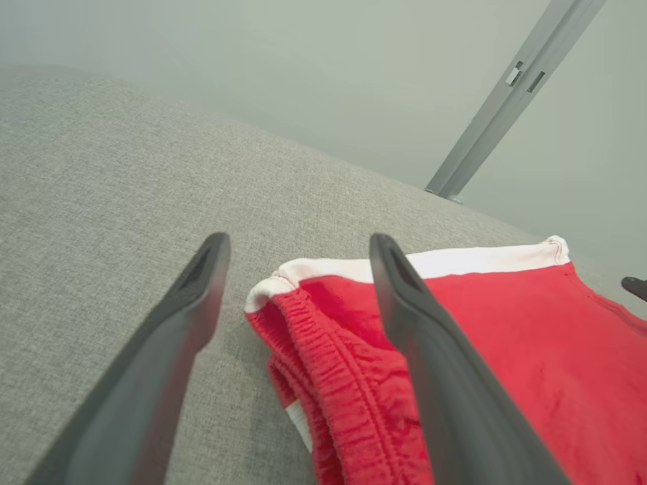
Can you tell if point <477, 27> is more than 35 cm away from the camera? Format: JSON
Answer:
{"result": true}
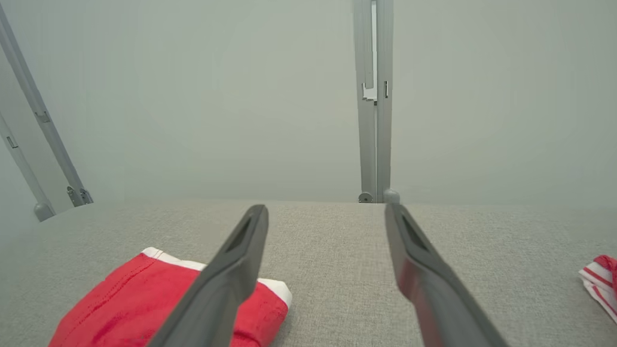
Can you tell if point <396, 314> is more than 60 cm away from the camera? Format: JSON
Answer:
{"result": false}
